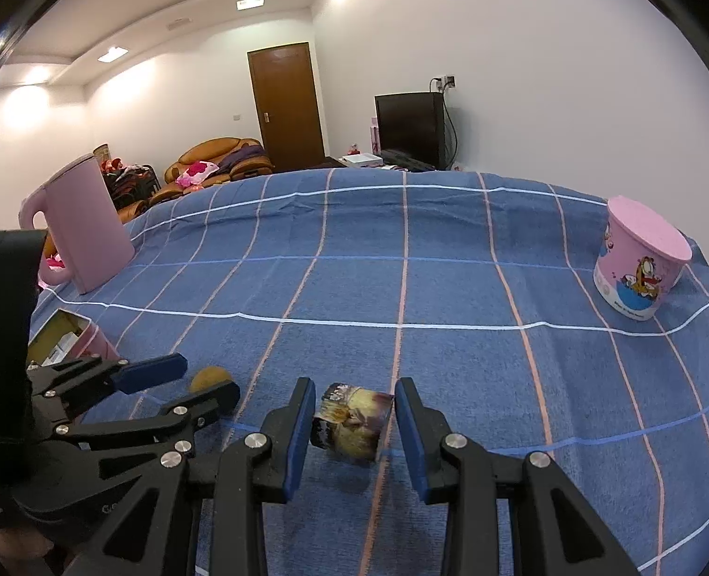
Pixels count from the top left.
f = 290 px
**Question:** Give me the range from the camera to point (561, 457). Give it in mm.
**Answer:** 98 mm

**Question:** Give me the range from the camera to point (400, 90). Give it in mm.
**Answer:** 1729 mm

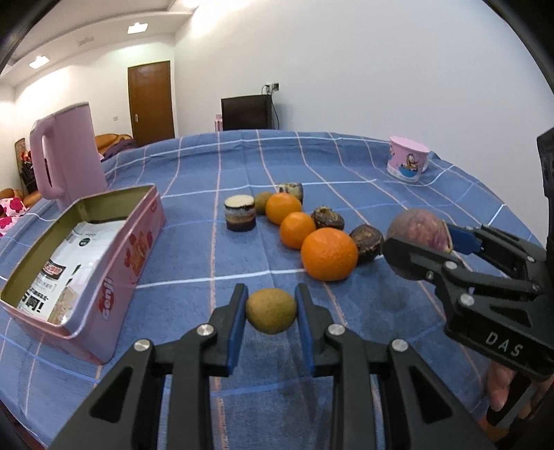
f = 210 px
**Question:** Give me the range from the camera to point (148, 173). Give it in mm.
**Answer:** 383 mm

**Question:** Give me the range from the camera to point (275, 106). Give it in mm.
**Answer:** 1556 mm

